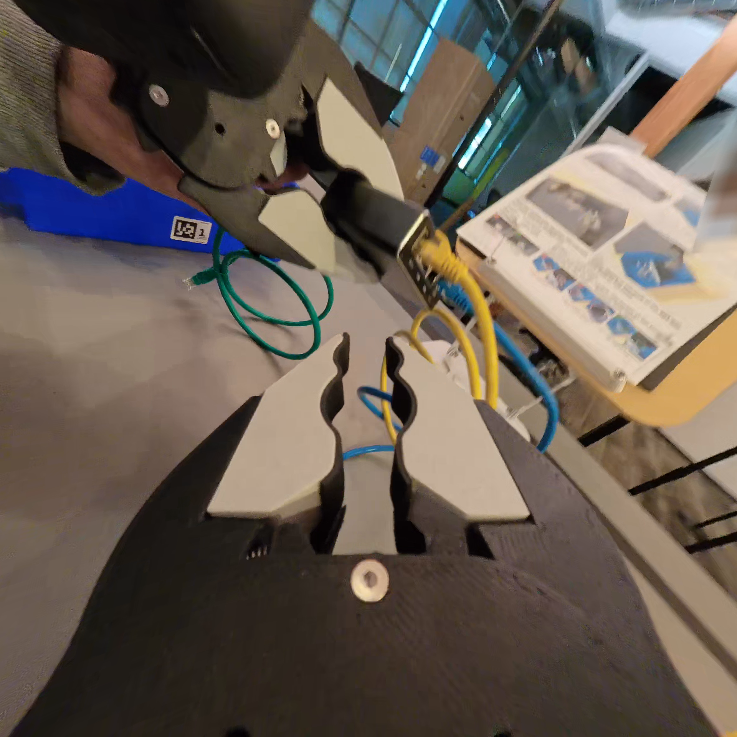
Prompt: Checking: how far is point 481,153 from point 296,477? Give it in inches. Reply in plain English.
Response: approx 244.1 inches

Prompt: What's the z-distance of the switch at 379,223 from the camera? Give it in inches. Reply in plain English.
Response: Approximately 6.3 inches.

Prompt: Where along the depth axis is point 296,477, counting from the camera? Give it in inches. Reply in plain English.
Response: Roughly 2.8 inches.

Prompt: depth of the counter at 99,359
Give it in inches. Reply in plain English.
Response: 9.5 inches, roughly.

Prompt: Let me know the depth of point 668,225. Give it in inches. Reply in plain English.
Response: About 15.6 inches from the camera.

